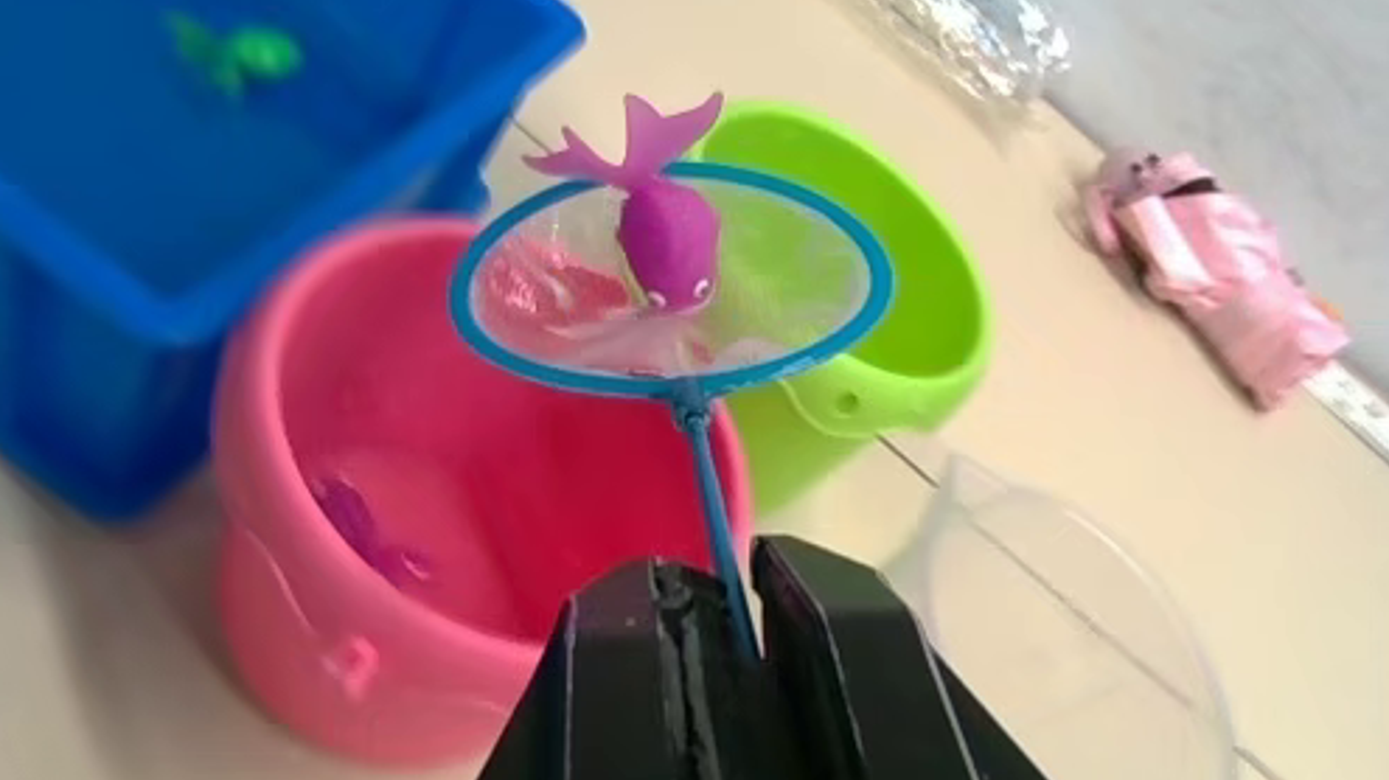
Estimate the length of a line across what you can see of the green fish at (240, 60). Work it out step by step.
True size: about 3.6 cm
Edge pixels: (181, 52), (298, 68)
Size in pixels = sqrt((298 - 181)^2 + (68 - 52)^2) = 118 px
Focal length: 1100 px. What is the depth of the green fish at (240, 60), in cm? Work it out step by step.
Distance = focal length * true size / size in pixels = 1100 * 3.6 / 118 = 33.6 cm
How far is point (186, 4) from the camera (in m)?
0.36
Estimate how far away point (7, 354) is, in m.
0.24
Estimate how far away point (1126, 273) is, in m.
0.65
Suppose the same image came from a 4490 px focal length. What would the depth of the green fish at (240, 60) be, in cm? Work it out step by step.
Distance = focal length * true size / size in pixels = 4490 * 3.6 / 118 = 137.0 cm
